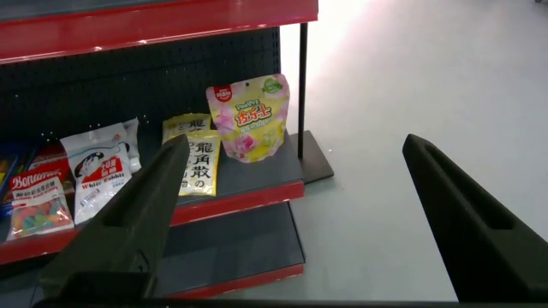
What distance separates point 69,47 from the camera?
1.005 feet

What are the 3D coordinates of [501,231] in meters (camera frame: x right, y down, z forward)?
(0.063, 0.021, 0.079)

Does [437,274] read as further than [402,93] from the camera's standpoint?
No

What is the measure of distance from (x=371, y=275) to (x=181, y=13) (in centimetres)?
102.5

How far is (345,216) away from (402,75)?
3.435 feet

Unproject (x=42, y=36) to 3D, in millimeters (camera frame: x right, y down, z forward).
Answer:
(-248, -129, 298)

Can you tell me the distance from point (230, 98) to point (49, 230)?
1.569 ft

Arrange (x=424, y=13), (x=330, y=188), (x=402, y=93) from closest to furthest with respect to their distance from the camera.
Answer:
1. (x=330, y=188)
2. (x=402, y=93)
3. (x=424, y=13)

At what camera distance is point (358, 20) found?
6.642ft

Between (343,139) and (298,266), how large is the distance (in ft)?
2.283

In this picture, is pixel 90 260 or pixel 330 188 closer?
pixel 90 260

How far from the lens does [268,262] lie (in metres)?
0.952

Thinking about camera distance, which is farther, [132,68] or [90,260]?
[132,68]

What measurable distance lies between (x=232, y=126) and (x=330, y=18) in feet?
5.808

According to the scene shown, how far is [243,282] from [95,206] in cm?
54.7

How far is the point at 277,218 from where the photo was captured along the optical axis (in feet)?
3.410

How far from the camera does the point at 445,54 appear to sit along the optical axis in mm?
1844

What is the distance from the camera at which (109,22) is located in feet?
0.992

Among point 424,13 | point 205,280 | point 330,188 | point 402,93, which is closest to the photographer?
point 205,280

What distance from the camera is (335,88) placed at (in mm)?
1624

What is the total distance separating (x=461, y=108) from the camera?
158.9cm

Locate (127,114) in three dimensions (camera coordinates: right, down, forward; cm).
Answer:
(-40.3, -11.6, 76.3)

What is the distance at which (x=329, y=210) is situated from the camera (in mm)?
1165
